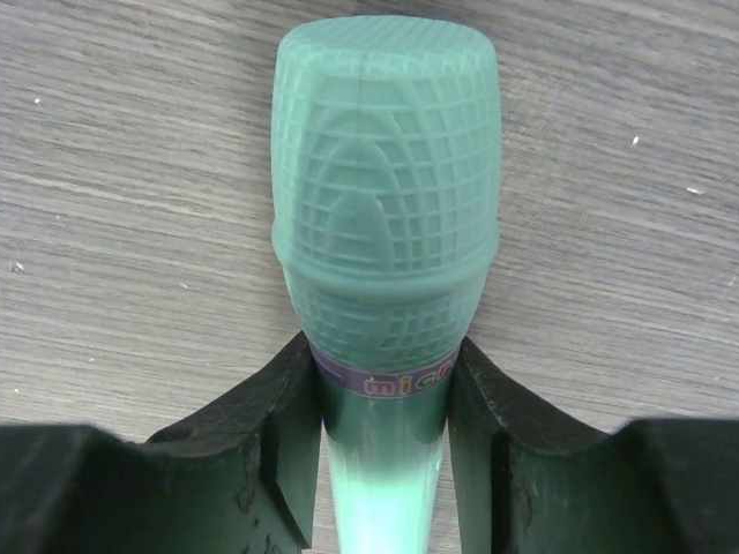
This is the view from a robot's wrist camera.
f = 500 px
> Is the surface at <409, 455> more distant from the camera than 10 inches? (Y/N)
N
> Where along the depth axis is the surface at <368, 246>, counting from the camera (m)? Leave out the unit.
0.086
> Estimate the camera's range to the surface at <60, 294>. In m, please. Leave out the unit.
0.148
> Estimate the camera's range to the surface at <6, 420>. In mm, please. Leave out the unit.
186
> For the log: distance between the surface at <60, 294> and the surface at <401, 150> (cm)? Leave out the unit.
11.9
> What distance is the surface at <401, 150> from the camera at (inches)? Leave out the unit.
3.1
